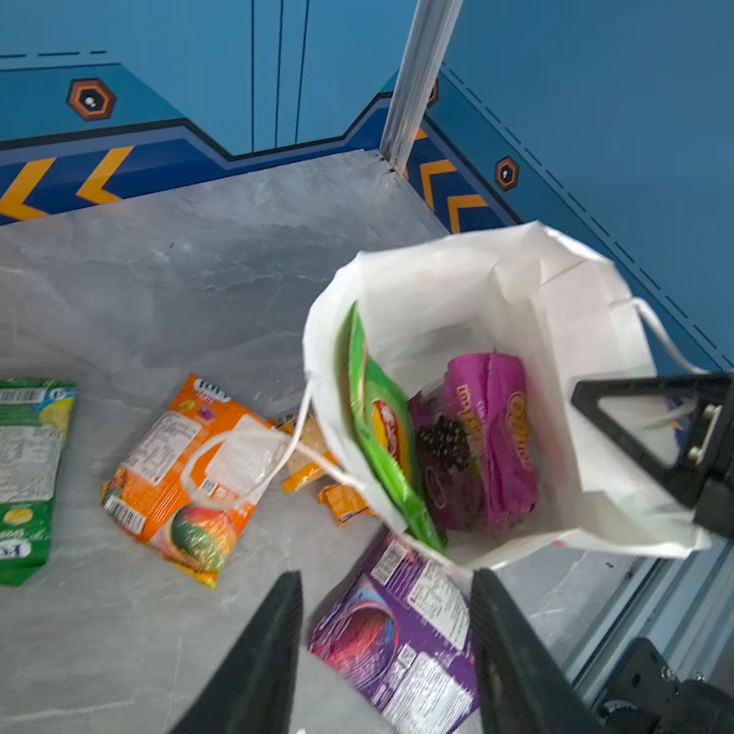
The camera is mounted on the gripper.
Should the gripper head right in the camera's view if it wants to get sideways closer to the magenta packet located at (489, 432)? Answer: Yes
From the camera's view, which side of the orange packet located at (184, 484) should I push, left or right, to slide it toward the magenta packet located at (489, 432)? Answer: Left
